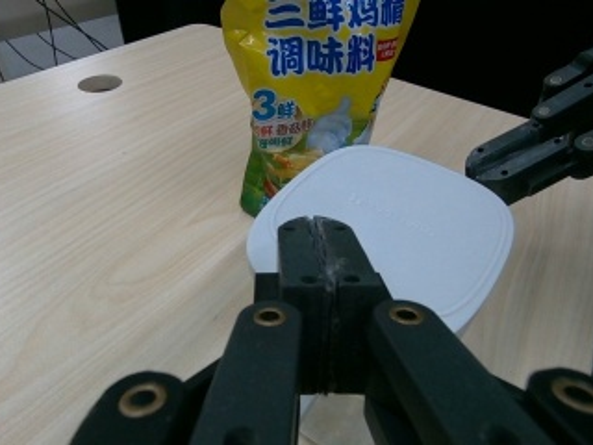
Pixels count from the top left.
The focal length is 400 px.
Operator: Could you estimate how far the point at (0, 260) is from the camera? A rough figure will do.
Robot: 10 inches
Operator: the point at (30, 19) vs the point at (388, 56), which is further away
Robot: The point at (30, 19)
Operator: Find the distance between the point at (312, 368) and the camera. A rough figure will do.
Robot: 3 inches
